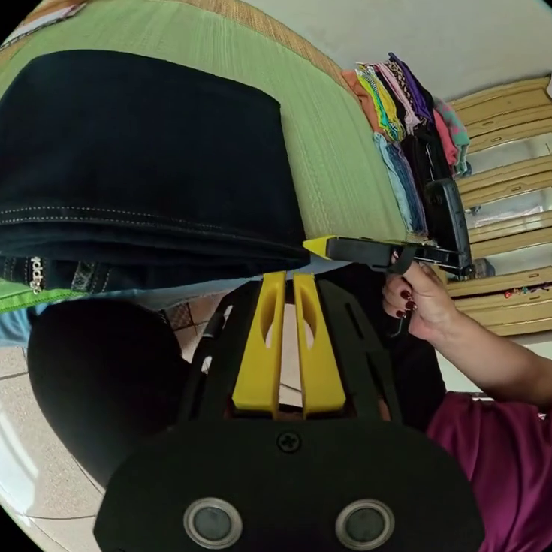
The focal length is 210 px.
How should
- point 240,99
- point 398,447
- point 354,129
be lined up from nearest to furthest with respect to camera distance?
point 398,447 → point 240,99 → point 354,129

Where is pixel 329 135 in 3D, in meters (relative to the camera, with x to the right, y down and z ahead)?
(0.161, -0.443, 0.575)

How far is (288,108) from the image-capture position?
47.0 cm

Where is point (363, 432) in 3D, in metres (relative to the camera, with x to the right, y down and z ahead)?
(0.024, 0.044, 0.047)

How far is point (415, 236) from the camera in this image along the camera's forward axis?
33.93 inches

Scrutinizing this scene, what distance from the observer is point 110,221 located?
0.141 meters

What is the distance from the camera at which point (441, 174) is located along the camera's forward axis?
0.684m

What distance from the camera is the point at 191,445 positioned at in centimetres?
4.5

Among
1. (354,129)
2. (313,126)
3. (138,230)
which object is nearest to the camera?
(138,230)

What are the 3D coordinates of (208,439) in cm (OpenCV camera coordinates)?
(-2.0, 4.5, 4.7)

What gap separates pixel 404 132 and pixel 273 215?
3.679 feet

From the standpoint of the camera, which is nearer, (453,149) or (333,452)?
(333,452)

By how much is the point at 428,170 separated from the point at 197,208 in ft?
3.274

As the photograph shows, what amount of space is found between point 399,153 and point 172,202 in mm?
1037

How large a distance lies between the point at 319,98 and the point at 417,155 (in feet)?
1.664

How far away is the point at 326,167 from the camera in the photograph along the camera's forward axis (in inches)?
20.44

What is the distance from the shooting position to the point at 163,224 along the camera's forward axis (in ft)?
0.574

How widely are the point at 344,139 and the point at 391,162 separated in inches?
15.09

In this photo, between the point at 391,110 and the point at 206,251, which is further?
the point at 391,110

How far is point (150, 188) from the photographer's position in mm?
201

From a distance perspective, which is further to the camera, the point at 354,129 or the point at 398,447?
the point at 354,129

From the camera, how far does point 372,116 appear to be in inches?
35.13

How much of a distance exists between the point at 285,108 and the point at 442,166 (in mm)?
729
